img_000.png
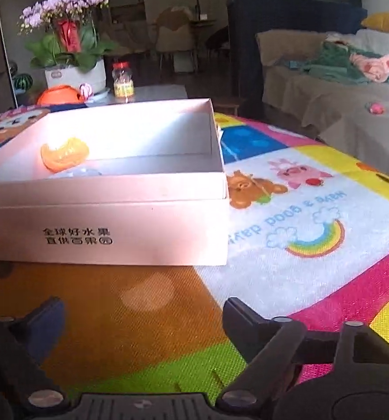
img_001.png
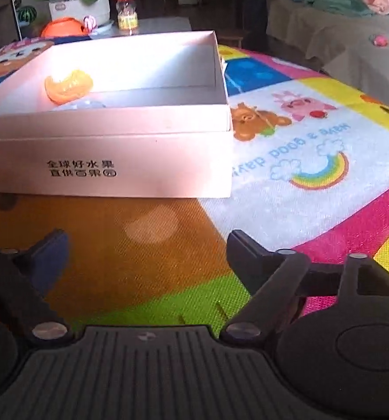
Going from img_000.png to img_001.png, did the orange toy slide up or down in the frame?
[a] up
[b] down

a

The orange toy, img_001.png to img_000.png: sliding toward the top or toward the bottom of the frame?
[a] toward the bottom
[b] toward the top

a

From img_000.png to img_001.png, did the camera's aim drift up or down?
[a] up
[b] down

b

